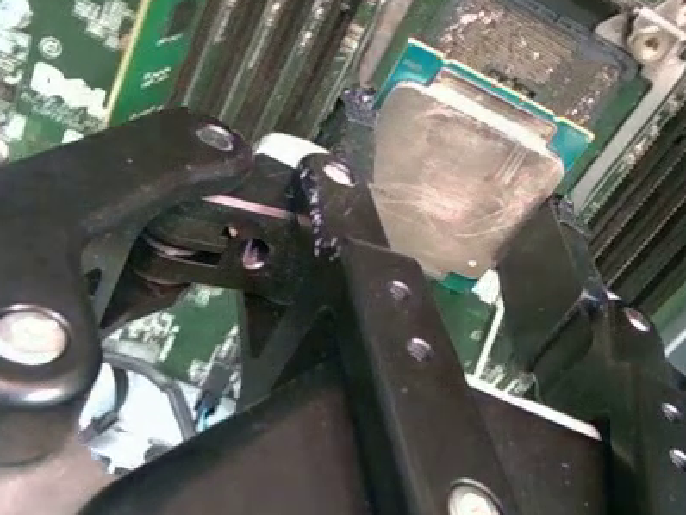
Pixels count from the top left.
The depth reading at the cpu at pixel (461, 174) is 0.143 m.
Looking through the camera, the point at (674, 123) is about 0.176 m away.
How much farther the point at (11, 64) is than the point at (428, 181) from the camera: 0.042 m.
